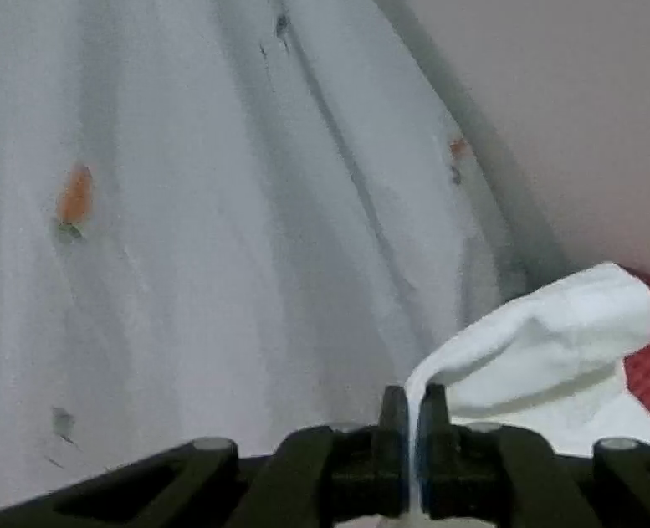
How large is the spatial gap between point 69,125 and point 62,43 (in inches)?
3.23

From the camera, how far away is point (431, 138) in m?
0.600

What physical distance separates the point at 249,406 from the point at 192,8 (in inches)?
14.59

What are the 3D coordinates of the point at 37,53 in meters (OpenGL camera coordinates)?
(-0.271, 0.187, -0.505)

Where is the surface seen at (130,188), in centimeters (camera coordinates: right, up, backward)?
(-17.1, 6.3, -51.9)

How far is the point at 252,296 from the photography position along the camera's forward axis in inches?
21.82

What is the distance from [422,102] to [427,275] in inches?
6.80

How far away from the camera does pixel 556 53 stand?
459 mm

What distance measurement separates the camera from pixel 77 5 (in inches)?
20.36

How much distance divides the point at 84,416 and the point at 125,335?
0.081 meters

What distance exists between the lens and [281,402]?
0.573 m

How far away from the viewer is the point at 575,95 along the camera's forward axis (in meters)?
0.477

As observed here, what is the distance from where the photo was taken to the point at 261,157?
1.836 feet

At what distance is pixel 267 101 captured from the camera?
56.3cm

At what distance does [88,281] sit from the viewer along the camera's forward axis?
1.655 feet

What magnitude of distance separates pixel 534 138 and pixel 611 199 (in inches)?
3.69

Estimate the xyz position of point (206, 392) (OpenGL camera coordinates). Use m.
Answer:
(-0.109, -0.114, -0.545)

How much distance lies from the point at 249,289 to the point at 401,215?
163mm
